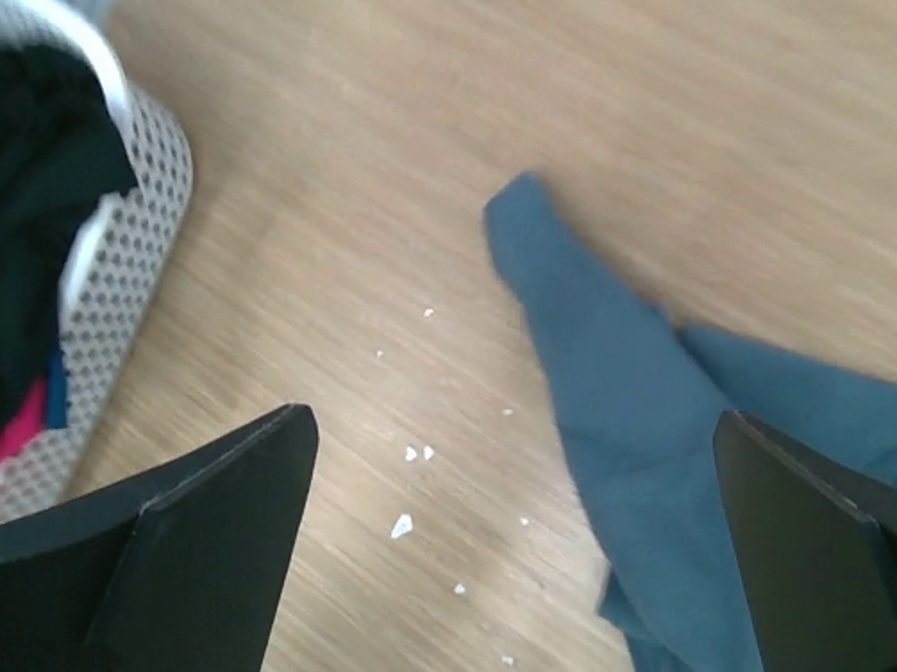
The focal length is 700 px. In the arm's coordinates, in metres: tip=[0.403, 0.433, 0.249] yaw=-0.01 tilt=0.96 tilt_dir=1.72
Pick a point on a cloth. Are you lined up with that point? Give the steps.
Cloth: pixel (640, 390)
Going straight down, the gripper lands at: (613, 402)
Error right in the image ≈ 0.014 m
Error up in the image ≈ 0.006 m
Image right, in the arm's axes = (cos(yaw), sin(yaw)) = (cos(-0.01), sin(-0.01)) = (1.000, -0.010)
Image up, in the arm's axes = (-sin(yaw), cos(yaw)) = (0.010, 1.000)
Move = error right × image right + error up × image up = 0.014 × (1.000, -0.010) + 0.006 × (0.010, 1.000) = (0.014, 0.006) m
Target = tip + move = (0.403, 0.433) + (0.014, 0.006) = (0.417, 0.439) m
Distance to move = √(0.014² + 0.006²) = 0.015 m
Lined up (within 0.02 m)? 0.015 < 0.02, so yes
